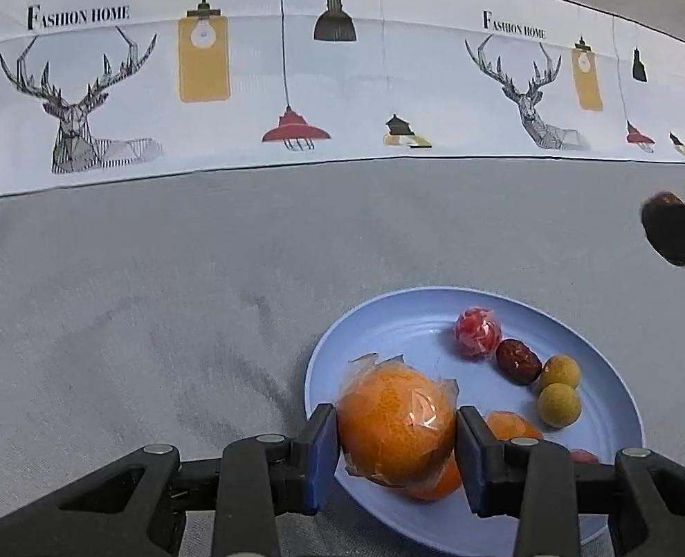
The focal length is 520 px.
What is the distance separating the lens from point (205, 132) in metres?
0.56

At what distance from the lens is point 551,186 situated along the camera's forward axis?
0.58 m

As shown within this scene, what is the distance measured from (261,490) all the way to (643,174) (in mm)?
787

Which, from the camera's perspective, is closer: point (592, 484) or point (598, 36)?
point (592, 484)

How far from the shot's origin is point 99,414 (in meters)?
0.26

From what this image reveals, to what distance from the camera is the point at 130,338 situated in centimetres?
31.4

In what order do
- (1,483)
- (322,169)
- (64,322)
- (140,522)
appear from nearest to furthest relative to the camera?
(140,522), (1,483), (64,322), (322,169)

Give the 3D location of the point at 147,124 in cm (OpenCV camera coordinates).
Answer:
(-22.4, -17.4, 53.9)

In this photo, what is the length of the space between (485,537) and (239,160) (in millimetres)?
437

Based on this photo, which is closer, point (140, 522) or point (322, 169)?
point (140, 522)

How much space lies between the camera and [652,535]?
5.8 cm

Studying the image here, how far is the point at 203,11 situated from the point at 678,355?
0.62 m

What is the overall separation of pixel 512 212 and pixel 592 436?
288 mm

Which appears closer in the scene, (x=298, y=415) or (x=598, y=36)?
(x=298, y=415)

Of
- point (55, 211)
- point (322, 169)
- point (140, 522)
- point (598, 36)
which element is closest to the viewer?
point (140, 522)

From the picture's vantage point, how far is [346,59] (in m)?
0.62

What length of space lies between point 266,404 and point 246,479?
20.7 cm

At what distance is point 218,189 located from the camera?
48.1 cm

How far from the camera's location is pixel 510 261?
43.7cm

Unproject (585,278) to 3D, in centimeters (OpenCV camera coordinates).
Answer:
(21.7, -0.1, 42.9)

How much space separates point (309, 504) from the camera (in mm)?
103

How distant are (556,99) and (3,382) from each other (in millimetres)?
809

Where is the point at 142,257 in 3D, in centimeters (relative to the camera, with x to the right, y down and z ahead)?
(-15.7, -1.7, 38.5)
